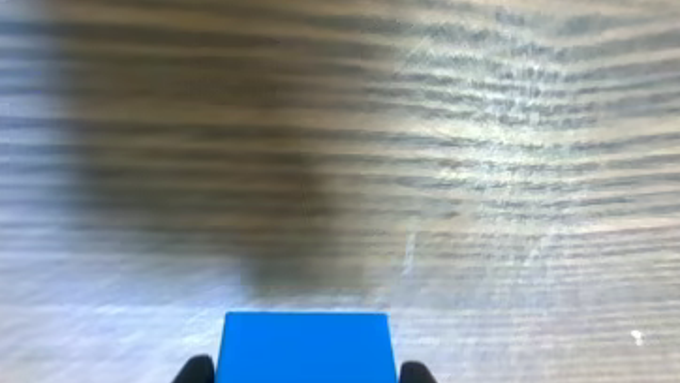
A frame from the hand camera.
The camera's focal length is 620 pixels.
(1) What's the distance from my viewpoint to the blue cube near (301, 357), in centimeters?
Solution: about 8.9 centimeters
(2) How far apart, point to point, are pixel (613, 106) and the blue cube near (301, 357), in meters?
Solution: about 0.071 meters
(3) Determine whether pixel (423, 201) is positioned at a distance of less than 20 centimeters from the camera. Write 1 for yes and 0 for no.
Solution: 1
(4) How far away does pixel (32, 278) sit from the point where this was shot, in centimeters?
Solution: about 11.8 centimeters
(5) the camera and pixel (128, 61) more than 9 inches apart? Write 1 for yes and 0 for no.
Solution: 0
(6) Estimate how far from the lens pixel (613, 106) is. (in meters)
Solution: about 0.112 meters
